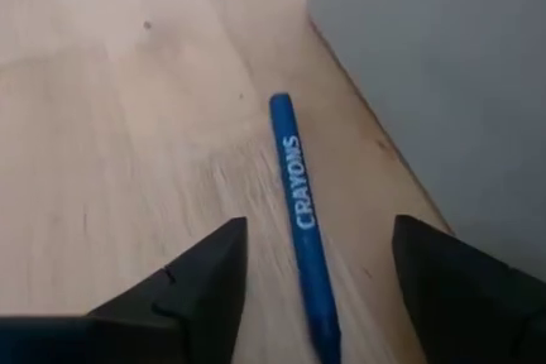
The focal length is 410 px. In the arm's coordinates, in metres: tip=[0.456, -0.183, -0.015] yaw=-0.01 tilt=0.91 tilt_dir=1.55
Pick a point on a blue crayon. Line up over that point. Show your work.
Blue crayon: pixel (303, 224)
Spot straight below the gripper: (319, 231)
Gap right in the picture ≈ -0.005 m
Gap up in the picture ≈ -0.002 m
Picture right, in the arm's axes = (cos(yaw), sin(yaw)) = (cos(-0.01), sin(-0.01)) = (1.000, -0.010)
Picture up, in the arm's axes = (-sin(yaw), cos(yaw)) = (0.010, 1.000)
Move = gap right * picture right + gap up * picture up = -0.005 * (1.000, -0.010) + (-0.002) * (0.010, 1.000) = (-0.005, -0.002) m
New position = tip + move = (0.456, -0.183) + (-0.005, -0.002) = (0.451, -0.185) m
Distance to move = sqrt((-0.005)^2 + (-0.002)^2) = 0.005 m
Lined up before the move (within 0.02 m)? 0.005 < 0.02, so yes
